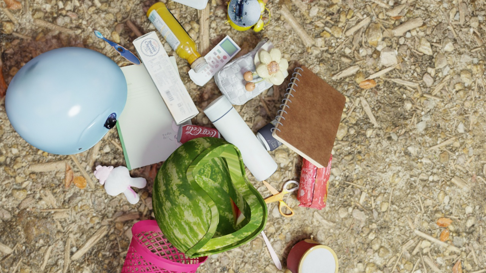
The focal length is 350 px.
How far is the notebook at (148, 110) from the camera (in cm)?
86.8
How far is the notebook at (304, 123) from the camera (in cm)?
86.6
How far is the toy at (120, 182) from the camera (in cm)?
84.6
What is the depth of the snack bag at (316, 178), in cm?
89.7
